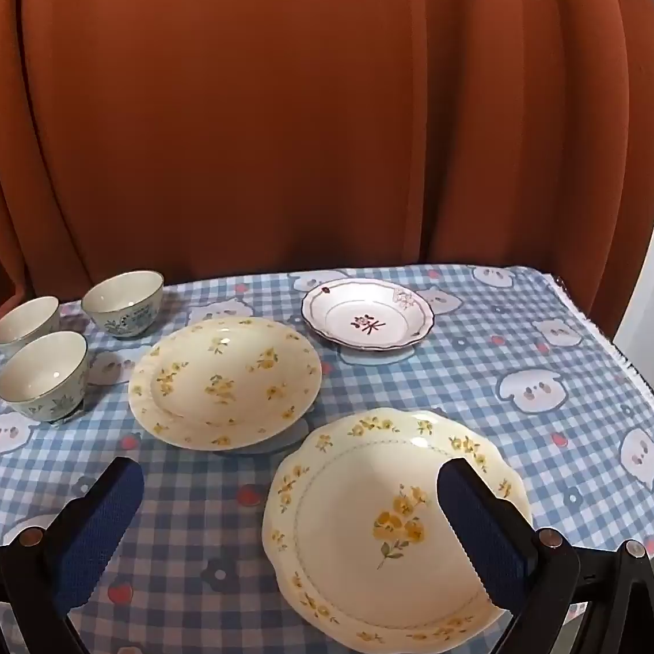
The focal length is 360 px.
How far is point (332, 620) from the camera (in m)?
0.178
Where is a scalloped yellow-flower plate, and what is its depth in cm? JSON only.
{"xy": [367, 556], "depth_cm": 23.3}
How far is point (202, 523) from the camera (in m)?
0.265
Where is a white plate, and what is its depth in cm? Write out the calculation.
Pixel: (357, 312)
Edge pixels: (301, 311), (433, 317)
Apparent size = sqrt((433 - 301)^2 + (317 - 311)^2) = 132 px
Actual size ≈ 17.3 cm
Depth = focal length * actual size / apparent size = 360 * 17.3 / 132 = 47.2 cm
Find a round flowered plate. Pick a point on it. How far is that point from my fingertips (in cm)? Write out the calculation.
Where the fingertips would meet: pixel (292, 458), depth ≈ 12.9 cm
Round flowered plate: pixel (220, 382), depth ≈ 38.8 cm
Forward = object depth - fingertip depth = 38.8 - 12.9 = 25.9 cm
Right of the fingertips ≈ -7.8 cm
Down from the fingertips ≈ -1.2 cm
Straight-line distance = sqrt(forward^2 + right^2 + down^2) = sqrt(25.9^2 + (-7.8)^2 + (-1.2)^2) = 27.1 cm
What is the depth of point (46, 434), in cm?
33.3
